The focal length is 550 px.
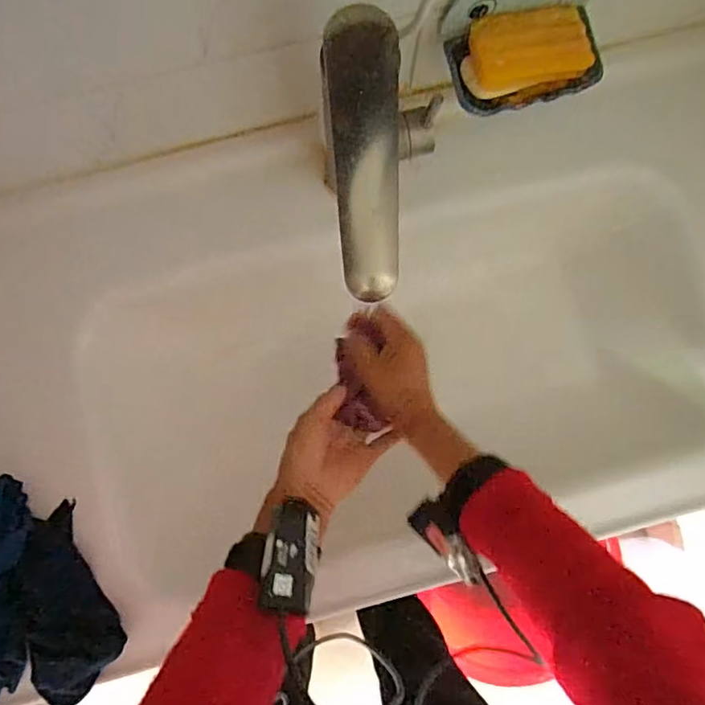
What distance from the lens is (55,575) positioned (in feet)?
1.67

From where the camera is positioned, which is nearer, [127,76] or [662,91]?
[127,76]

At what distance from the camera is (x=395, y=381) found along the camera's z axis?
1.596 ft

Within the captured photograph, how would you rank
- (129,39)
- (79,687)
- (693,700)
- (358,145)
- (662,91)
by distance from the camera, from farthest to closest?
1. (662,91)
2. (79,687)
3. (129,39)
4. (358,145)
5. (693,700)

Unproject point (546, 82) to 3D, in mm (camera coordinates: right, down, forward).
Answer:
(164, -228, 461)

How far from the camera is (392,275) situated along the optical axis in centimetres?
34.1

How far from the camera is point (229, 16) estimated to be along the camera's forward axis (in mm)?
405

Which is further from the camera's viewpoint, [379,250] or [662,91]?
[662,91]

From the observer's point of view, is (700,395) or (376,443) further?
(700,395)

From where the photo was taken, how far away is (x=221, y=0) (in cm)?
39.4

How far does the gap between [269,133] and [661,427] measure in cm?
51.4

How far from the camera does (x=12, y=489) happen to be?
0.51m

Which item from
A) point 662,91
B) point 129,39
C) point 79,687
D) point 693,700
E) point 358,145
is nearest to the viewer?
point 693,700

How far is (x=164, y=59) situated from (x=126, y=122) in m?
0.09

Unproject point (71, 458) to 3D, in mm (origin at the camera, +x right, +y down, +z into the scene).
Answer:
(-274, 104, 538)

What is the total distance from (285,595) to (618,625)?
19.3 centimetres

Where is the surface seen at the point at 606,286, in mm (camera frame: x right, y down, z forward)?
(289, -75, 618)

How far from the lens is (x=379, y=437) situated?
0.51 m

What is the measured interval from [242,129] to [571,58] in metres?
0.31

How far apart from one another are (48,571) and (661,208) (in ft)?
2.35

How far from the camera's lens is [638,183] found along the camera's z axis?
0.60 meters

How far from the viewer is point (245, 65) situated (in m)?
0.45

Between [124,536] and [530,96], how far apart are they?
0.55m
